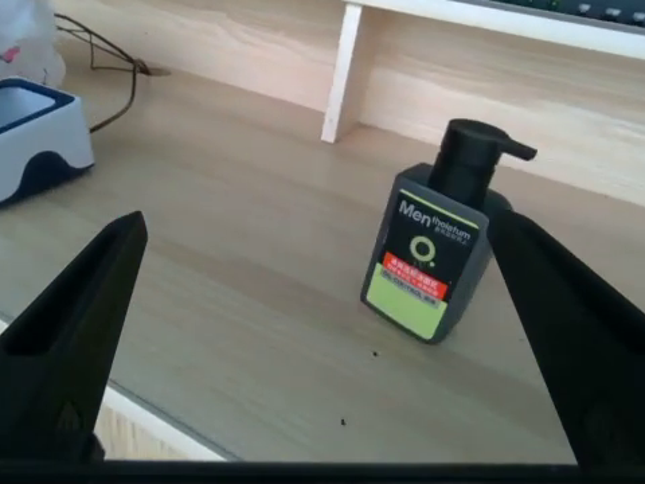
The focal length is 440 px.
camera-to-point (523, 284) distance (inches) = 4.2
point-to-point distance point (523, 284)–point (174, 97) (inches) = 23.4
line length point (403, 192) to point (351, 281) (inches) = 3.8
